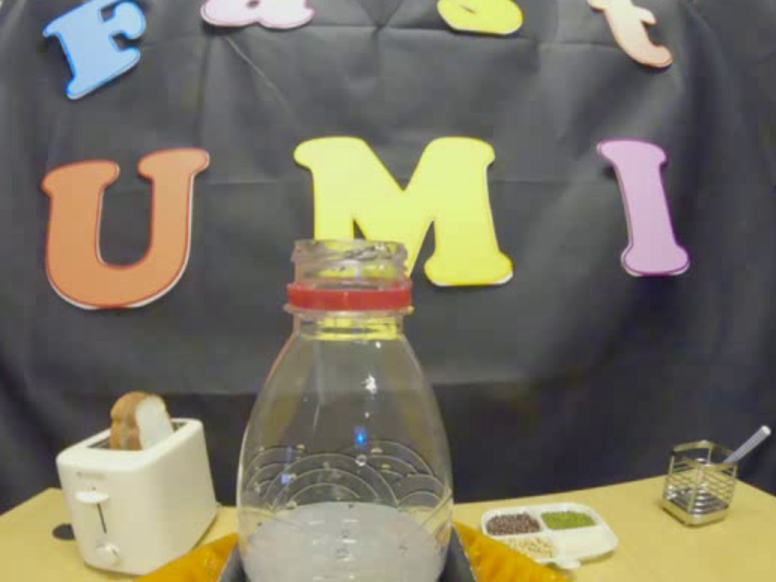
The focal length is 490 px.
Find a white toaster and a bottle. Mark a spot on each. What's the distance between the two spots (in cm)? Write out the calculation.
White toaster: pixel (140, 497), depth ≈ 45.5 cm
Bottle: pixel (342, 459), depth ≈ 10.1 cm
Difference across the image ≈ 25.1 cm
Depth difference = 45.5 - 10.1 = 35.4 cm
Total distance = sqrt(difference across the image^2 + depth difference^2) = sqrt(25.1^2 + 35.4^2) = 43.4 cm
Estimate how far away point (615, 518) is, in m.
0.555
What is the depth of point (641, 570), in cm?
42.0
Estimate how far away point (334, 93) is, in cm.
78.4
